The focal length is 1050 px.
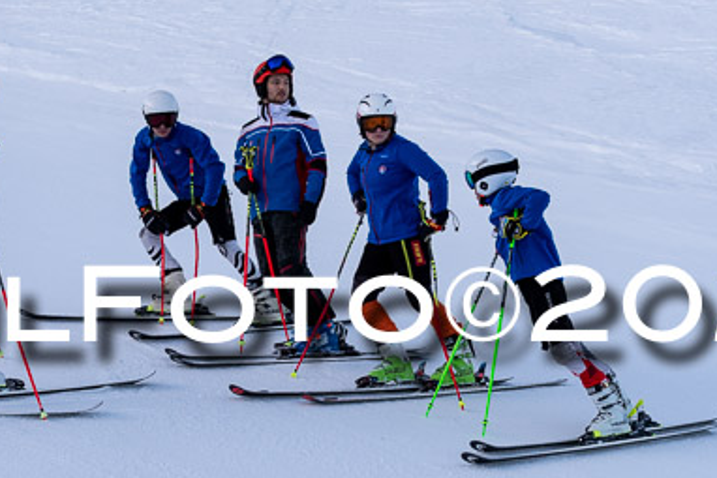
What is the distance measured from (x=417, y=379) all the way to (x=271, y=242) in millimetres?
1494

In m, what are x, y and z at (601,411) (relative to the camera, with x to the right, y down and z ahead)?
(1.15, 0.82, 5.01)

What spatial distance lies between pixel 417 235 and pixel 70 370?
7.01ft

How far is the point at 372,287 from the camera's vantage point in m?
5.97

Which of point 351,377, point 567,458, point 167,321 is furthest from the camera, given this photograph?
point 167,321

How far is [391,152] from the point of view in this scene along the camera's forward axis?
19.2 ft

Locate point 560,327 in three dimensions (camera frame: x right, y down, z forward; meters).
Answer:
(0.97, 0.42, 5.08)

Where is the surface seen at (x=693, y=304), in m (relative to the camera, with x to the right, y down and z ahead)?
(2.46, 0.49, 7.84)

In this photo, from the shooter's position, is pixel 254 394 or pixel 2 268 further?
pixel 2 268

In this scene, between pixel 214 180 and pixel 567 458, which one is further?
pixel 214 180

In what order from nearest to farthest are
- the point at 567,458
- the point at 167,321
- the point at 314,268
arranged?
the point at 567,458, the point at 167,321, the point at 314,268

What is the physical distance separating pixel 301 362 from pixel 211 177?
1513 mm

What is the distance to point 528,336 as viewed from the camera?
24.7ft

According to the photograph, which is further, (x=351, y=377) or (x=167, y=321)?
(x=167, y=321)

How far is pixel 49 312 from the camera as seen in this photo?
23.9 feet

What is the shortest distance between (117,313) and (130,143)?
552 centimetres

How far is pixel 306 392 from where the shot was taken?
556 centimetres

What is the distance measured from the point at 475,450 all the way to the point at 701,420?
1421 mm

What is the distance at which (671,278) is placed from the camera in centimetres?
846

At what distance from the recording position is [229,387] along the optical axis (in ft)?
18.2

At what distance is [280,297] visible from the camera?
684 centimetres

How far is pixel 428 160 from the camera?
231 inches

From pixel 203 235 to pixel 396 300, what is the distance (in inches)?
115
